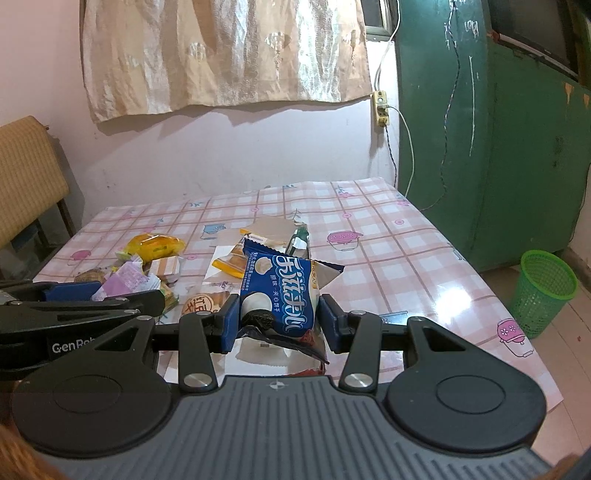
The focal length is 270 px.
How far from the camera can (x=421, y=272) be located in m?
0.363

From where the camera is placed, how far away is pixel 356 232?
487 mm

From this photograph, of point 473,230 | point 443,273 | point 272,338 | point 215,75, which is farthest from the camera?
point 215,75

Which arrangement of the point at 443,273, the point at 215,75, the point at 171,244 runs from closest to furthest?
the point at 443,273 → the point at 171,244 → the point at 215,75

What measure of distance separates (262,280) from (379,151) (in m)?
1.181

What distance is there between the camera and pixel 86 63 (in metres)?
0.778

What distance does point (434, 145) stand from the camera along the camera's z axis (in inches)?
31.93

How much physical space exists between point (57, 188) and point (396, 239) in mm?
1285

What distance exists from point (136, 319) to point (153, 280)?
0.098 meters

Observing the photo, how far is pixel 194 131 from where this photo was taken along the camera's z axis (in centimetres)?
106.0

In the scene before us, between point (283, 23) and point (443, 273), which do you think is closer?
point (443, 273)

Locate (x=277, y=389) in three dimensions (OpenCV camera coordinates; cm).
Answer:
(0.0, 3.5, 5.4)

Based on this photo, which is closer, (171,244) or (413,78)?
(171,244)

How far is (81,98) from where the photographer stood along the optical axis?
2.969ft

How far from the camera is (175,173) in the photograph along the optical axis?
1144 millimetres

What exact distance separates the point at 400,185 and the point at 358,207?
0.743 m

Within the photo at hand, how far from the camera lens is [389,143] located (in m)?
1.123

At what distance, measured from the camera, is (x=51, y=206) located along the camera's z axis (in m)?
0.881

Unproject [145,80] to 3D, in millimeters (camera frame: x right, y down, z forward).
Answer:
(-548, -620, 892)

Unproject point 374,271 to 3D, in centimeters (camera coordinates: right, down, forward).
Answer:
(14.1, 5.8, 38.5)

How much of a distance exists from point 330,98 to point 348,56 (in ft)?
0.678

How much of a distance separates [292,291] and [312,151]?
1.086 m
